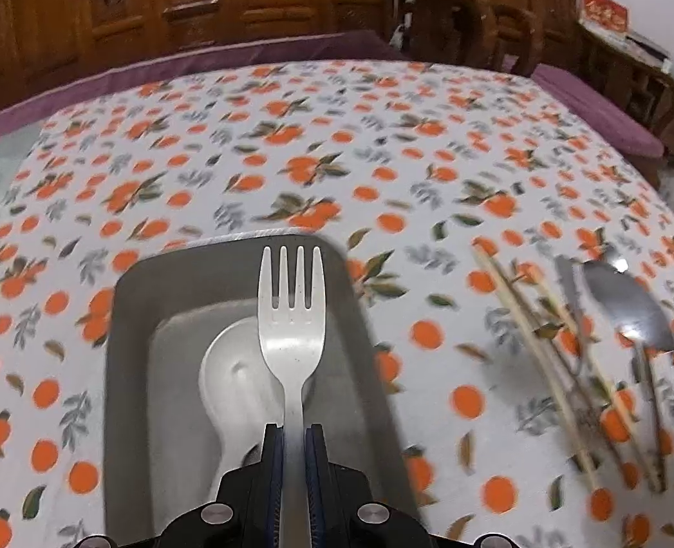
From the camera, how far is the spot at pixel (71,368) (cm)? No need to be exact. 20 cm
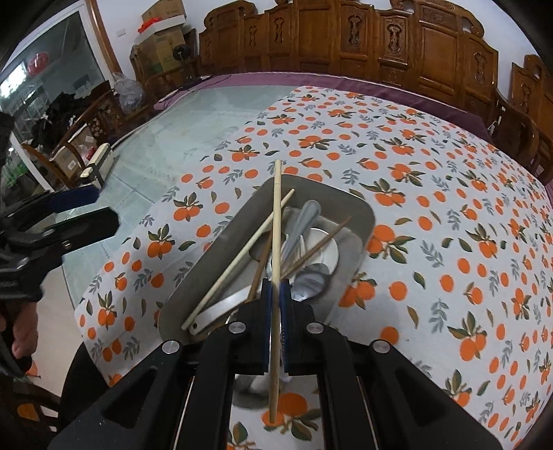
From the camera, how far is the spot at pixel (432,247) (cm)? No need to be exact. 20 cm
